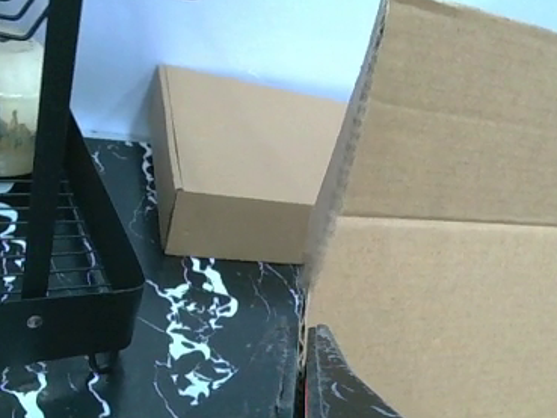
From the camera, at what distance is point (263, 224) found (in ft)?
1.51

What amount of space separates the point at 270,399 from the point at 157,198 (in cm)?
42.0

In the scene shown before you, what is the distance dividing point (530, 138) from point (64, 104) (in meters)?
0.18

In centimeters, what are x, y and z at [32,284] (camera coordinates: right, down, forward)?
(-12.3, 3.8, 30.0)

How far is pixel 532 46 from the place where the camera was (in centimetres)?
16.7

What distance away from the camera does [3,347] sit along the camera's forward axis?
31.0cm

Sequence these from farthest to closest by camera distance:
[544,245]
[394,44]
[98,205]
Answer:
[98,205] → [544,245] → [394,44]

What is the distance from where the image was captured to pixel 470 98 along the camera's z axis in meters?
0.17

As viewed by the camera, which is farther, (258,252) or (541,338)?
(258,252)

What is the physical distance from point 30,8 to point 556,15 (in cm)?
52.8

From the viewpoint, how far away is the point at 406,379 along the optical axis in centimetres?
19.2

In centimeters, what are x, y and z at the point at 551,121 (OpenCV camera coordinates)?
(8.7, -2.8, 18.6)

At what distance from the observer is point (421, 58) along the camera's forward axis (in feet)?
0.50

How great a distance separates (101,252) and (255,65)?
26.3 centimetres

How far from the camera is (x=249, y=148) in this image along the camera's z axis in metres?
0.49

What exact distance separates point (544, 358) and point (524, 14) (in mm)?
513

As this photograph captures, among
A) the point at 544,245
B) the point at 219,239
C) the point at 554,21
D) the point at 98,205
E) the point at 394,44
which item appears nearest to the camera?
the point at 394,44

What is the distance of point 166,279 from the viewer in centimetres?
43.8

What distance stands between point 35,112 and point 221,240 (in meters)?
0.16

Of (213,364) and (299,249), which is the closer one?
(213,364)

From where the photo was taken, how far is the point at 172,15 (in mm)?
534

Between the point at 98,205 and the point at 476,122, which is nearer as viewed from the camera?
the point at 476,122

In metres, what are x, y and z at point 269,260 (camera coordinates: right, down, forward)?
(-0.007, 0.043, 0.485)
